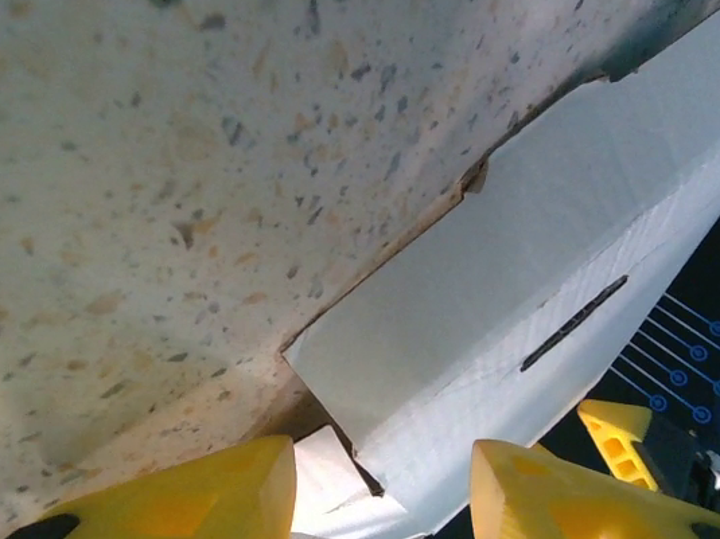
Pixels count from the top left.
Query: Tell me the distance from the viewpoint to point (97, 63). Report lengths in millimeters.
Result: Estimated at 39 millimeters.
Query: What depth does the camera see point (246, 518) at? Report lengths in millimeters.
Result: 66 millimeters.
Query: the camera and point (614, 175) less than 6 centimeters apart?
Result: no
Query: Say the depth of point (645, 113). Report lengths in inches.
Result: It's about 4.1 inches away.
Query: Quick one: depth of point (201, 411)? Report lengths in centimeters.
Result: Estimated at 7.9 centimeters.
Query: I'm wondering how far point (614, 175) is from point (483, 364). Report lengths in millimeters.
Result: It comes to 46 millimeters.
